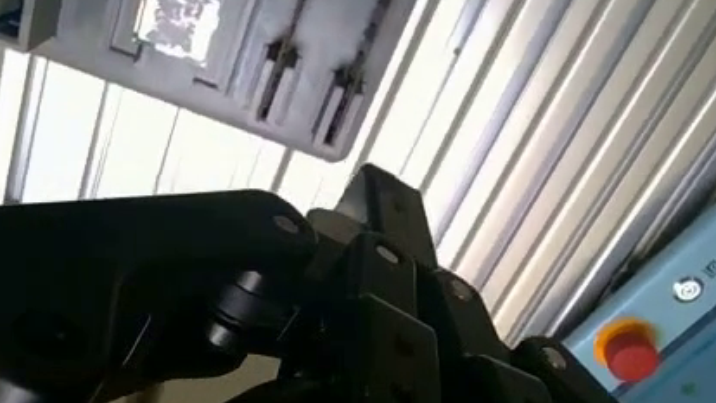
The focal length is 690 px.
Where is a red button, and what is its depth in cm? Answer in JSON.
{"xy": [632, 358], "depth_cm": 39.2}
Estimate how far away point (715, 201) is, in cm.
37.8
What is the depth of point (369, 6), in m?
0.334
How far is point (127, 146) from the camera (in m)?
0.377
